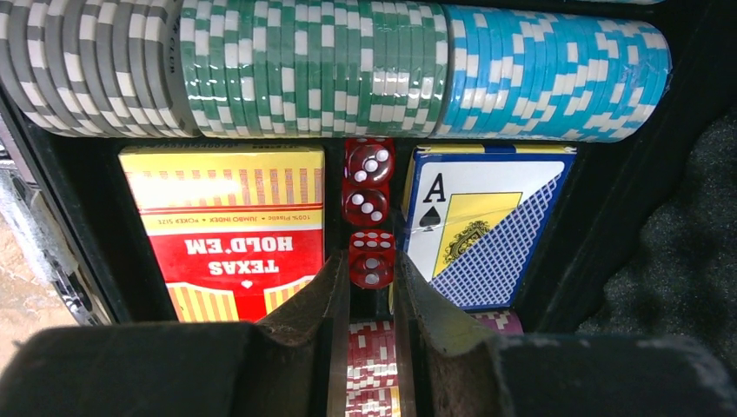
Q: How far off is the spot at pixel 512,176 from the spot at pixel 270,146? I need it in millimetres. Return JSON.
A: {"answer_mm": 92}
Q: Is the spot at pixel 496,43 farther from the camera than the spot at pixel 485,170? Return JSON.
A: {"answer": false}
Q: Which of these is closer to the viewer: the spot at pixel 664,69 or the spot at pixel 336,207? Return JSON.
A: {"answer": "spot at pixel 664,69"}
